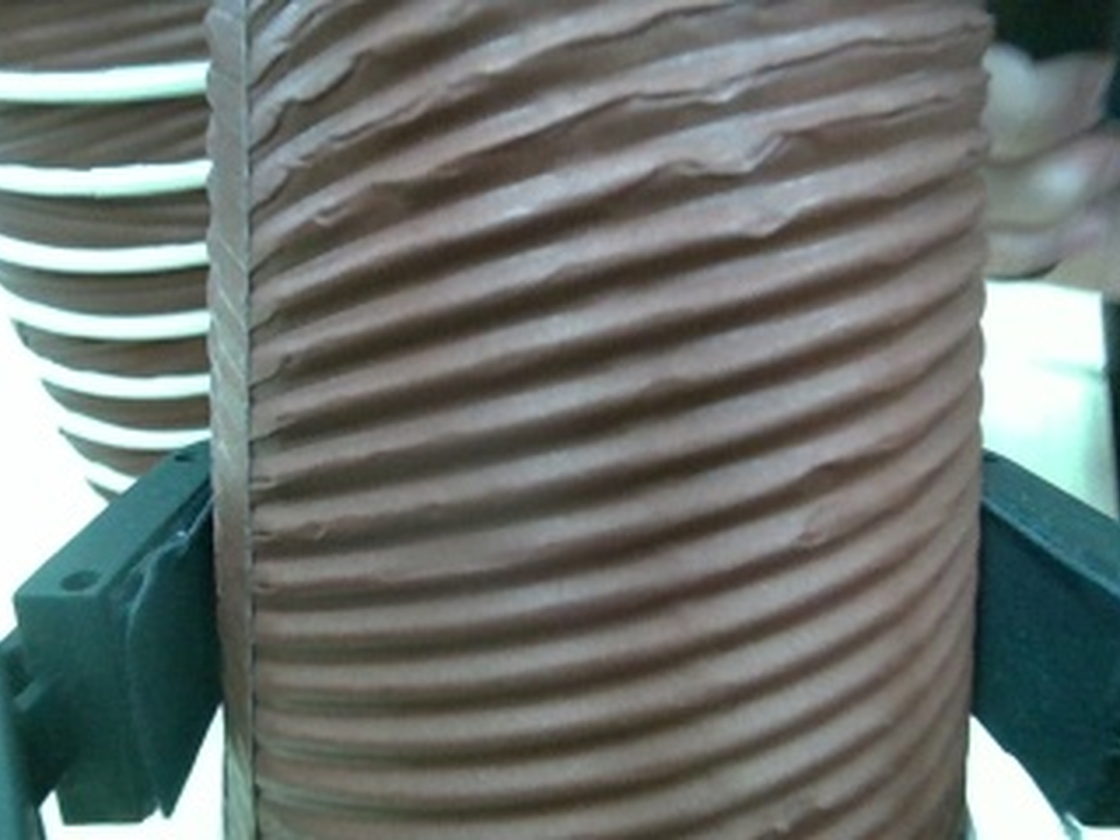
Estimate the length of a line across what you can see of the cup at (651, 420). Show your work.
Actual span ≈ 6.2 cm
Edge pixels: (250, 420), (978, 420)
Span in the image = 978 - 250 = 728 px
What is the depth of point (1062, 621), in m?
0.065
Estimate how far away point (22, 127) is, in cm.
12.1
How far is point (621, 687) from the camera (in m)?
0.055
